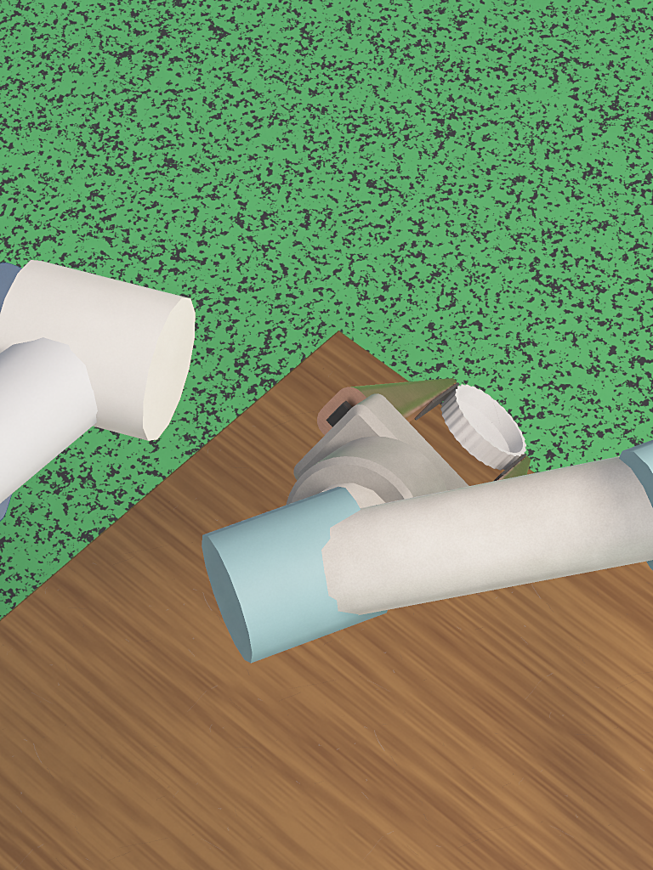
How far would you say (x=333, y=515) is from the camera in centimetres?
109.1

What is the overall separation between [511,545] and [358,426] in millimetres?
168

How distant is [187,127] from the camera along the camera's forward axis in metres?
3.133

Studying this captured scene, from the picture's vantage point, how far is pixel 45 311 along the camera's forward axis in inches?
47.66

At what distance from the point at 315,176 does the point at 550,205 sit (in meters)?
0.287

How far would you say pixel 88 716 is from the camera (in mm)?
1610

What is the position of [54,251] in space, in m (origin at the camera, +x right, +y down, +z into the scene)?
(-0.324, -0.218, 3.020)

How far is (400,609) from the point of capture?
1.653 metres

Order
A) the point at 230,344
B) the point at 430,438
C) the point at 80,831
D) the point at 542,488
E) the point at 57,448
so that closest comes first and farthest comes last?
1. the point at 542,488
2. the point at 57,448
3. the point at 80,831
4. the point at 430,438
5. the point at 230,344

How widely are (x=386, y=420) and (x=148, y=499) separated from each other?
1.703 feet

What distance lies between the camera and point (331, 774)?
1.583m

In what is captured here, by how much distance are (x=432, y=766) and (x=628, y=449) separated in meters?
0.575

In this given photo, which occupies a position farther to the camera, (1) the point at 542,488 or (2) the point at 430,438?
(2) the point at 430,438

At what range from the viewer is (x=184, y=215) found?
3.050 metres

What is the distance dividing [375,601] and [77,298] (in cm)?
23.5

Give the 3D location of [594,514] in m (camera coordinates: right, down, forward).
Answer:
(0.111, 0.033, 1.049)

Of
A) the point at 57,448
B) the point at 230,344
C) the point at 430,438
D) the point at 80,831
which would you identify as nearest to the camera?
the point at 57,448

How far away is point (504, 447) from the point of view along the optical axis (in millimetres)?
1364

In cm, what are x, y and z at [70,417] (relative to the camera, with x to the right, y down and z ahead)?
(-12.2, -0.8, 120.2)

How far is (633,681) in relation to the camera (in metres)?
1.619

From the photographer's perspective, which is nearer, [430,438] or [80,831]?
[80,831]

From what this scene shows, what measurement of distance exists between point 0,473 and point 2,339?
0.073 meters
